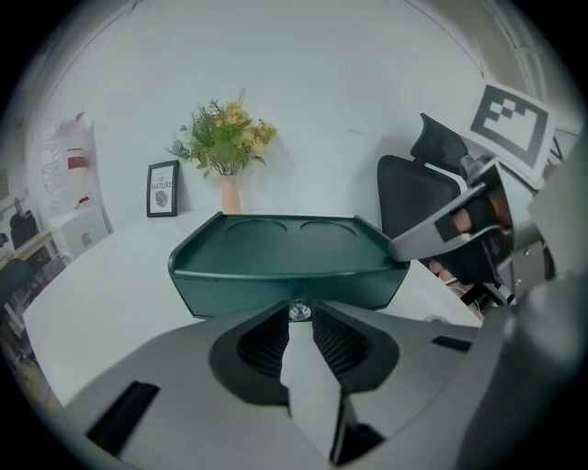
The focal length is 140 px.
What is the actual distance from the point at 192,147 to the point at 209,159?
5.6 cm

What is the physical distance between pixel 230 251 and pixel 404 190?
597mm

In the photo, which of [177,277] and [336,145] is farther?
[336,145]

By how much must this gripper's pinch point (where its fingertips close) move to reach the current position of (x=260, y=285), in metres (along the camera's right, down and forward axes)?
(-0.038, -0.009, 0.001)

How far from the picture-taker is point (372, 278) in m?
0.12

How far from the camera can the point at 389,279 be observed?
0.13m

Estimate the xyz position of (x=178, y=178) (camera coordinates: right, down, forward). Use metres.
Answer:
(-0.439, -0.208, 0.408)

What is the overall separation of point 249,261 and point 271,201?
40.1 centimetres

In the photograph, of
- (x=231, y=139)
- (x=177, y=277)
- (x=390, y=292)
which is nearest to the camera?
(x=177, y=277)

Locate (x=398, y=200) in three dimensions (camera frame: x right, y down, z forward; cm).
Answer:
(38.2, -12.5, 44.2)

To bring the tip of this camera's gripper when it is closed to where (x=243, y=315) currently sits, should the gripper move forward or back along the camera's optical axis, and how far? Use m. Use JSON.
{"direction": "back", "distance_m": 0.031}

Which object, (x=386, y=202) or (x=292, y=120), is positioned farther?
(x=386, y=202)

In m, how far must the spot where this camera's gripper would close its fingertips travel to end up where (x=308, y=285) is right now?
0.01

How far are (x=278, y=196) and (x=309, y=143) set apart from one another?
0.704 ft

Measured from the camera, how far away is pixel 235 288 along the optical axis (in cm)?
11.0

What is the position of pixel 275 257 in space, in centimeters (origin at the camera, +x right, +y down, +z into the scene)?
(-2.0, 2.3, 13.3)

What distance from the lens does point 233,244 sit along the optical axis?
0.15 metres

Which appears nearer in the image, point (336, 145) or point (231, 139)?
point (231, 139)

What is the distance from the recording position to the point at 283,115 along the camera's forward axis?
0.37 m

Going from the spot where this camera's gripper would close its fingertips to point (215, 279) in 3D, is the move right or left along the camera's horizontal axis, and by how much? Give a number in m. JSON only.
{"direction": "left", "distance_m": 0.076}

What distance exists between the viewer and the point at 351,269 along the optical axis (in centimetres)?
12.2

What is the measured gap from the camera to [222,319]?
0.229 ft

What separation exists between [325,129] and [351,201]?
28.5 centimetres

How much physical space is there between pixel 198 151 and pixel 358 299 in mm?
445

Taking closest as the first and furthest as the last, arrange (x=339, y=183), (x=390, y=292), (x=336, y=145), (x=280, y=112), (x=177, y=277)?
1. (x=177, y=277)
2. (x=390, y=292)
3. (x=280, y=112)
4. (x=336, y=145)
5. (x=339, y=183)

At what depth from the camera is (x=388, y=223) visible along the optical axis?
1.495ft

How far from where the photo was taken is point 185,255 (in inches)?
4.41
